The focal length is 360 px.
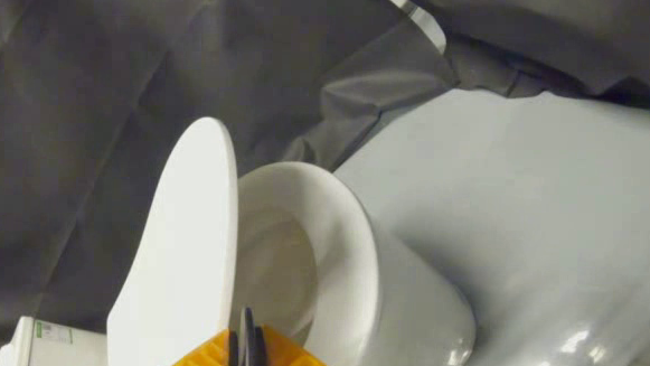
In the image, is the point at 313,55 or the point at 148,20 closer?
the point at 148,20

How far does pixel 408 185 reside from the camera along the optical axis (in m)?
0.85

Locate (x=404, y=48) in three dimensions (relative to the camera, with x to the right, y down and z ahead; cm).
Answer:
(22.5, -40.0, 87.7)

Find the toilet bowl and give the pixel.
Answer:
[355, 275]

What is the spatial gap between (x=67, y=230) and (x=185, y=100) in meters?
0.52

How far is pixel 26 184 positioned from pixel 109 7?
549 mm

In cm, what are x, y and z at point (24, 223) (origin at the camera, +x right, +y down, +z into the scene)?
(-78.5, 12.3, 70.3)

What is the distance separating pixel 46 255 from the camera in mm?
777

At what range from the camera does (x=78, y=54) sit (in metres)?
0.63

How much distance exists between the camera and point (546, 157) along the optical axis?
0.58 metres

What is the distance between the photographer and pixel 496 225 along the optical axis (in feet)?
2.00

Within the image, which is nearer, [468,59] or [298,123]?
[468,59]

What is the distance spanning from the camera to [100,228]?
2.771 feet

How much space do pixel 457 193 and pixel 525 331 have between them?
36.2 centimetres

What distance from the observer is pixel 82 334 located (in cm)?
47.5

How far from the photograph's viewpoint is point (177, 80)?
79.6cm

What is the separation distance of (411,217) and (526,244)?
0.982 ft
